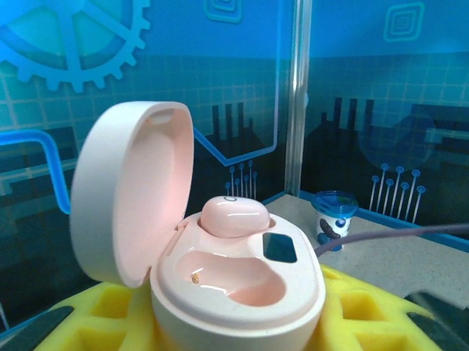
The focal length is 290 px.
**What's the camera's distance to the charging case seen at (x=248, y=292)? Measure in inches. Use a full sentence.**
The distance from the camera to the charging case seen at (x=248, y=292) is 2.5in.

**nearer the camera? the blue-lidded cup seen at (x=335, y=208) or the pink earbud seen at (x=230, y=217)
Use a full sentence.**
From the camera's viewpoint, the closer of the blue-lidded cup seen at (x=335, y=208) and the pink earbud seen at (x=230, y=217) is the pink earbud.

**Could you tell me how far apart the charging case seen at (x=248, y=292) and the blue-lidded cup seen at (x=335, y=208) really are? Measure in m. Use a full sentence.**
The real-world distance between the charging case seen at (x=248, y=292) and the blue-lidded cup seen at (x=335, y=208) is approximately 0.557m.

